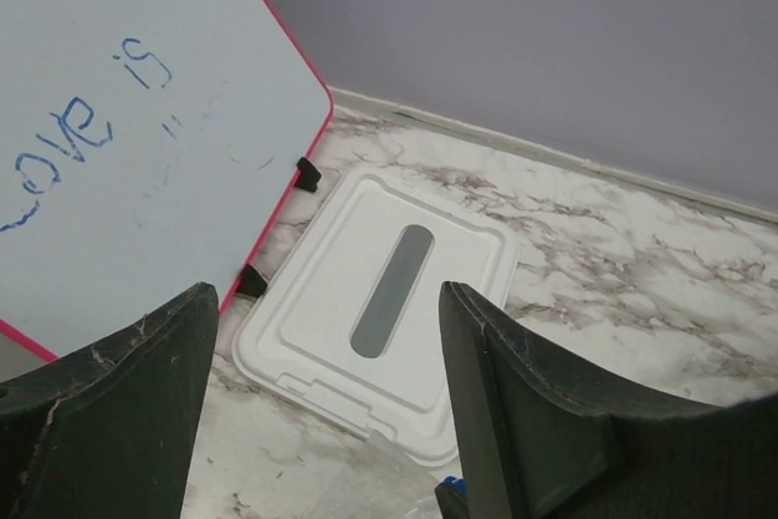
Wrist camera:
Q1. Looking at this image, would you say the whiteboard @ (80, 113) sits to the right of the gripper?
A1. no

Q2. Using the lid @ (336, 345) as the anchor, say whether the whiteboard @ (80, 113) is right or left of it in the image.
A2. left

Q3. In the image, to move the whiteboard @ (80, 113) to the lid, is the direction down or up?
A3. down

